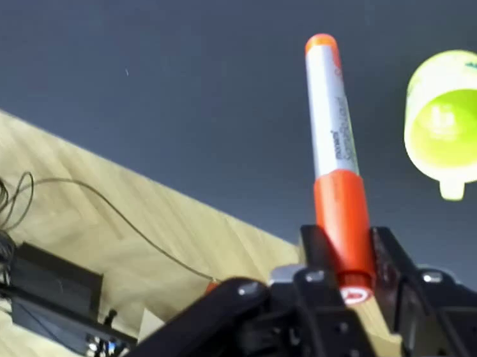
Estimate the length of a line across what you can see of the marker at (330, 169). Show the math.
Actual size ≈ 1.6 cm
Endpoints: (316, 172), (357, 166)
Apparent size = √((357 - 316)² + (172 - 166)²) = 41 px
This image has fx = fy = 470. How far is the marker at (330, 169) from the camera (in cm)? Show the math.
Distance = focal length · actual size / apparent size = 470 · 1.6 / 41 = 18.3 cm
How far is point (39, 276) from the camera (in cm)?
180.6
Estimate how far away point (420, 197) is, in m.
0.525
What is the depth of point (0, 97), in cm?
59.1
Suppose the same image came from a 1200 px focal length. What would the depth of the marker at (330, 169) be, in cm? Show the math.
Distance = focal length · actual size / apparent size = 1200 · 1.6 / 41 = 46.8 cm
